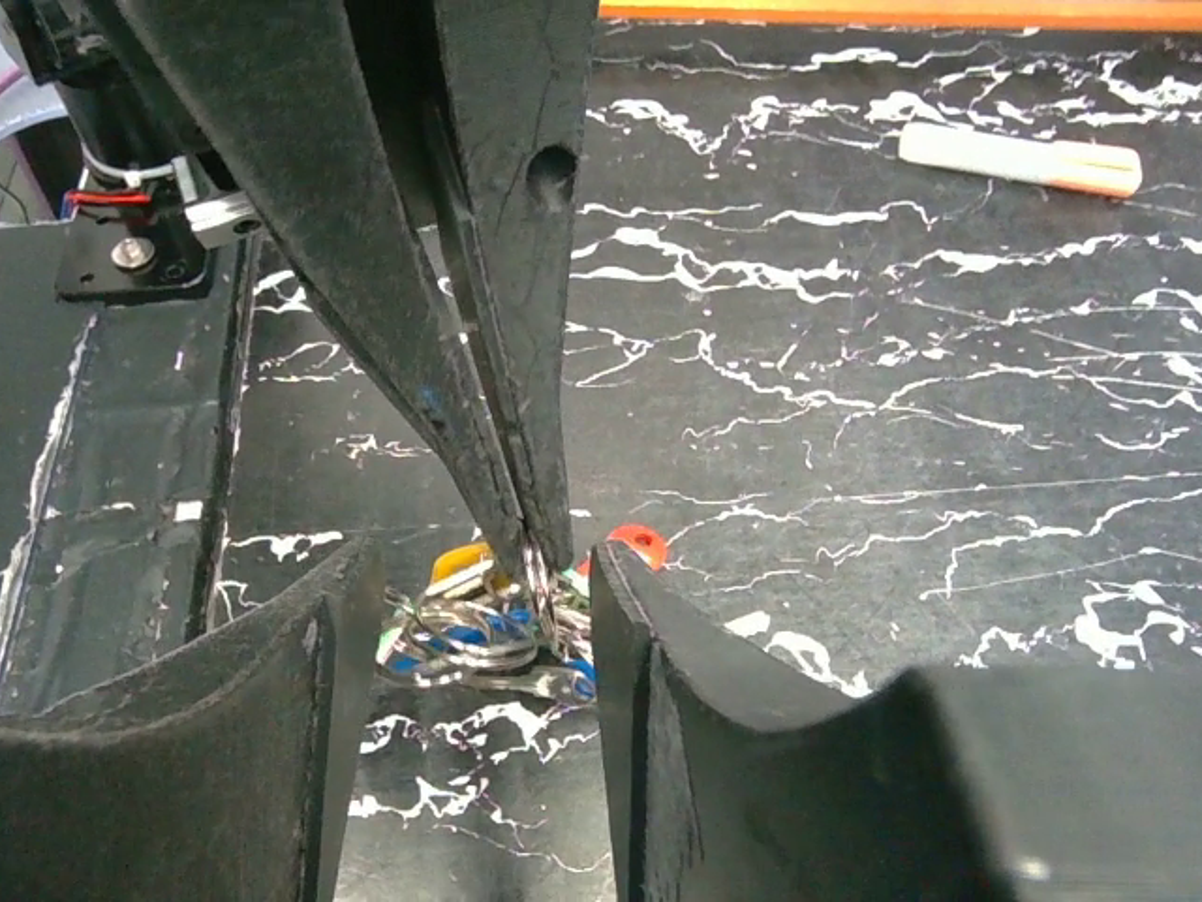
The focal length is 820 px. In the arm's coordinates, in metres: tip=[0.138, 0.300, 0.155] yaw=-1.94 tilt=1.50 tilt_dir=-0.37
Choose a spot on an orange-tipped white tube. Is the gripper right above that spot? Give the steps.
Orange-tipped white tube: pixel (1063, 164)
Where the gripper would land: (495, 768)
Gap right in the image ≈ 0.291 m
Gap up in the image ≈ 0.288 m
Image right, in the arm's axes = (cos(yaw), sin(yaw)) = (cos(-1.94), sin(-1.94)) = (-0.361, -0.933)
Image up, in the arm's axes = (-sin(yaw), cos(yaw)) = (0.933, -0.361)
Move = gap right * image right + gap up * image up = 0.291 * (-0.361, -0.933) + 0.288 * (0.933, -0.361) = (0.164, -0.375) m
New position = tip + move = (0.138, 0.300) + (0.164, -0.375) = (0.302, -0.075) m
Distance to move = sqrt(0.164^2 + (-0.375)^2) = 0.409 m
Lined up (within 0.02 m)? 0.409 >= 0.02, so no
